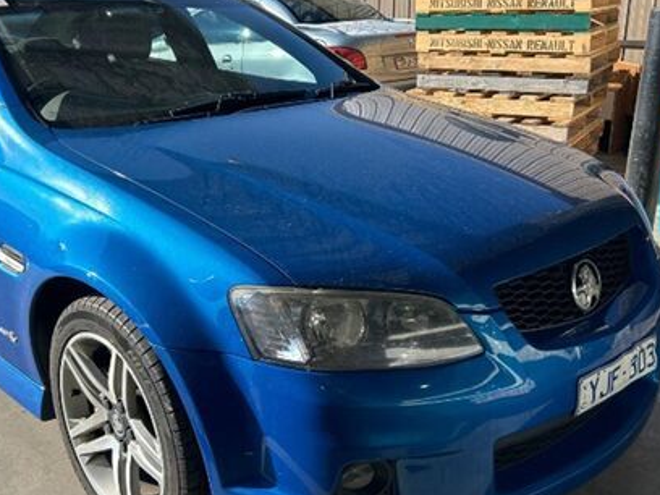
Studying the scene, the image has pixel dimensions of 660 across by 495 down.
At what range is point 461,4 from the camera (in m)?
5.98

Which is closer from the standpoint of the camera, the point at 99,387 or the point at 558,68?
the point at 99,387

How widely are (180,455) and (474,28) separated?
4692 millimetres

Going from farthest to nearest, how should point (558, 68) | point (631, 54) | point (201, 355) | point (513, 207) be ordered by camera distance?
point (631, 54)
point (558, 68)
point (513, 207)
point (201, 355)

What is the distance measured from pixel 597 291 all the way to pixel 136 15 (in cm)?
209

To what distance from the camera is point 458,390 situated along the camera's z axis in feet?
6.14

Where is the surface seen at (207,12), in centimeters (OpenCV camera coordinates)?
(-52, -100, 349)

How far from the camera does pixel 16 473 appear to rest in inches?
108

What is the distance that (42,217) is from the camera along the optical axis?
2282mm

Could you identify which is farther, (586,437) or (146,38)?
(146,38)

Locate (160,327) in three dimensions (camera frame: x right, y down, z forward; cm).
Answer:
(-40, 19, 196)

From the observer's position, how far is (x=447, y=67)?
20.3ft

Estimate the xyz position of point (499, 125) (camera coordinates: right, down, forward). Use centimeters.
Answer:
(63, -46, 317)

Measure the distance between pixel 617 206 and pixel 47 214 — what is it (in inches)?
64.4

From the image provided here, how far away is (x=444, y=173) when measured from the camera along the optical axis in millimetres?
2438

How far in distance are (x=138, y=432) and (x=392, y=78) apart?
19.6 ft

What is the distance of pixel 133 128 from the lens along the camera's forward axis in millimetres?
2591

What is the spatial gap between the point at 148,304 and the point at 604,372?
1.17 m

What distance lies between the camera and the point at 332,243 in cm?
198

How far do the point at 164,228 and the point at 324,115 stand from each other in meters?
1.09

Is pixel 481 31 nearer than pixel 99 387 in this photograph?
No

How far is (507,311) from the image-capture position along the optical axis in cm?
200

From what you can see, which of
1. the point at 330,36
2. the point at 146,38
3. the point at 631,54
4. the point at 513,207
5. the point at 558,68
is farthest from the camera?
the point at 631,54
